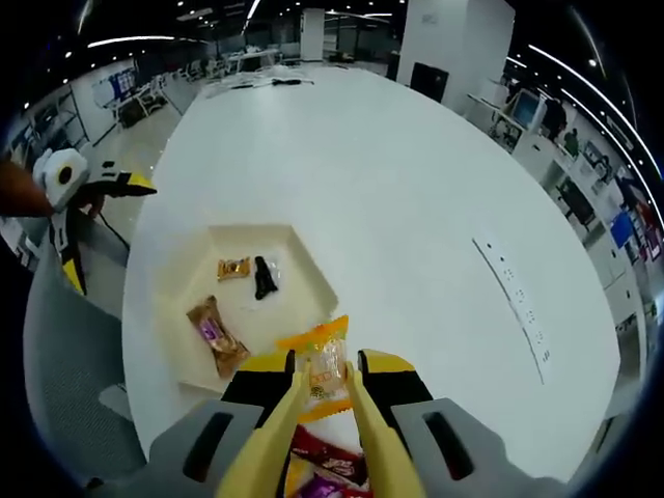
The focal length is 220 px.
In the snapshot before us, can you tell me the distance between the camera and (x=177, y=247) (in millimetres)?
279

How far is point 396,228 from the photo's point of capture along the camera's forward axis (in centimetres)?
31.5

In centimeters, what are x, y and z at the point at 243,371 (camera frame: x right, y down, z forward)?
(-3.6, 5.0, 7.8)

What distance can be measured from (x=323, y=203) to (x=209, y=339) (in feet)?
0.819

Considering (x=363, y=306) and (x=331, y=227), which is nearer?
(x=363, y=306)

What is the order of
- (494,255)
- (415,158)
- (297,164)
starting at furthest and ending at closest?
(415,158)
(297,164)
(494,255)

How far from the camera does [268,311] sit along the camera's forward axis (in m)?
0.232

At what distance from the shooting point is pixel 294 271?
0.853 feet

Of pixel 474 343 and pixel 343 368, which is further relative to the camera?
pixel 474 343

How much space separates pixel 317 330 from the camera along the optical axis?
141mm

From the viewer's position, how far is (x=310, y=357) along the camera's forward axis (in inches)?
4.98

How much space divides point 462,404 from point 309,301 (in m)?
0.227

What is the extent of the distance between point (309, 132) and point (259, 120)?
17.8cm

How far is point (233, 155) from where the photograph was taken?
0.414 m

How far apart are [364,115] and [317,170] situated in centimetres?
34.9

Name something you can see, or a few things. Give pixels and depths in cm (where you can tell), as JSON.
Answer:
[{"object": "brown-and-purple wrapped bar", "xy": [216, 336], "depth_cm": 19.3}, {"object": "white table", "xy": [394, 187], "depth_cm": 37.0}, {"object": "small orange-wrapped sweet", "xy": [234, 269], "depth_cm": 25.2}, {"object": "orange-edged snack packet", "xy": [322, 363], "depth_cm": 12.4}, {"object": "cream hexagonal tray", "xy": [182, 311], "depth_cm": 22.2}, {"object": "white power strip", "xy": [514, 306]}]

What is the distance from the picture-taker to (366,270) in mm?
274

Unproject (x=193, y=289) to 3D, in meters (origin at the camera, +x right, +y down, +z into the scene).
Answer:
(-0.171, 0.045, 0.239)
